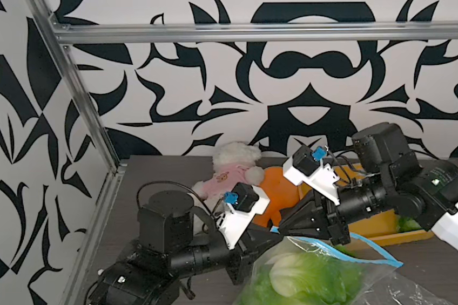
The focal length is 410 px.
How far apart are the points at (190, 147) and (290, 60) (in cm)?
41.1
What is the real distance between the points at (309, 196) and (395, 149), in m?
0.148
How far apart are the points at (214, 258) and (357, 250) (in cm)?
26.9
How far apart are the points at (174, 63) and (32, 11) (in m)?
0.308
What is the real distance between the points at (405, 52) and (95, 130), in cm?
86.2
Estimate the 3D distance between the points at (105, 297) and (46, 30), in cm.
74.6
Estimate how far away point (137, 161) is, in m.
1.241
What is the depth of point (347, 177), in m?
0.574
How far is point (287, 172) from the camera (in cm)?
56.6
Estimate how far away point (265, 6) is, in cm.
92.0
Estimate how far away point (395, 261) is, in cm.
72.2
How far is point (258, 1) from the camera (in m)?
0.914
